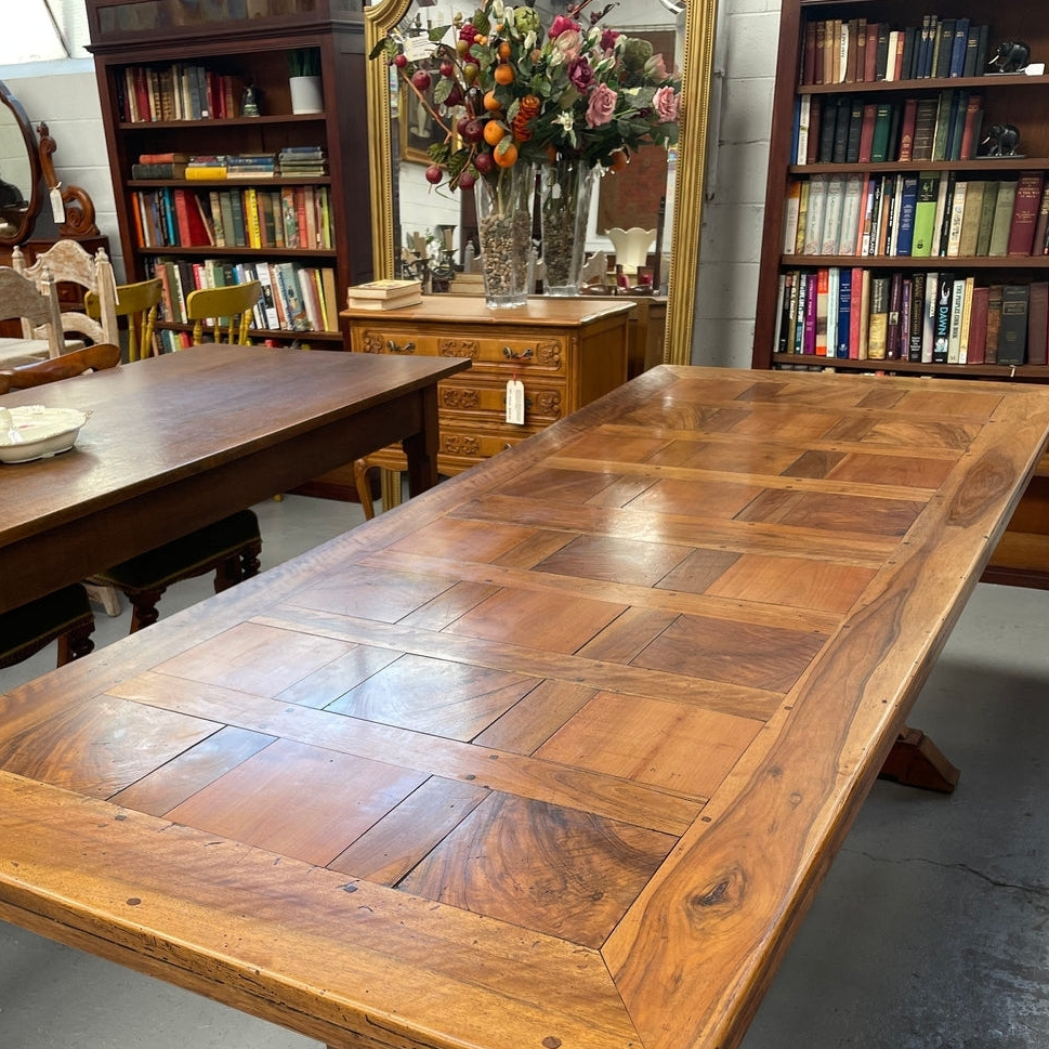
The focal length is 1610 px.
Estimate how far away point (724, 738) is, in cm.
196.1
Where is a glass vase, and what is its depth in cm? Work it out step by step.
Location: (505, 233)
Opposite edges: (503, 307), (507, 168)
Size in the image = sqrt((507 - 503)**2 + (307 - 168)**2) = 139 px
Actual size ~ 37.0 cm
Depth = focal length * actual size / size in the image = 1610 * 37.0 / 139 = 428.6 cm
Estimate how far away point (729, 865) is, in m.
1.768
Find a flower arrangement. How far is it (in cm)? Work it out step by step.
Location: (533, 92)
Opposite edges: (375, 51), (679, 101)
Size in the image = sqrt((679 - 375)**2 + (101 - 51)**2) = 308 px
Actual size ~ 77.4 cm
Depth = focal length * actual size / size in the image = 1610 * 77.4 / 308 = 404.6 cm
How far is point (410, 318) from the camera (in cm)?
439.9
